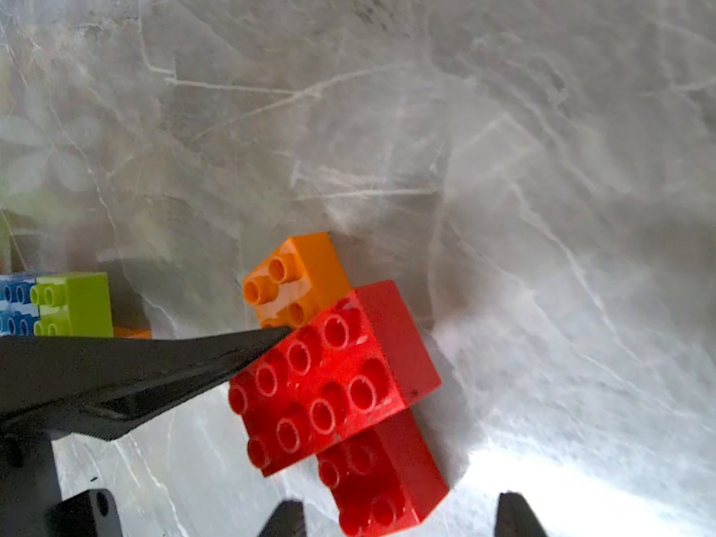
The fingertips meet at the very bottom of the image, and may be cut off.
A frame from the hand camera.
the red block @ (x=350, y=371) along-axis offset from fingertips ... 4.6 cm
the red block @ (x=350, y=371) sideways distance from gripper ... left 1.0 cm
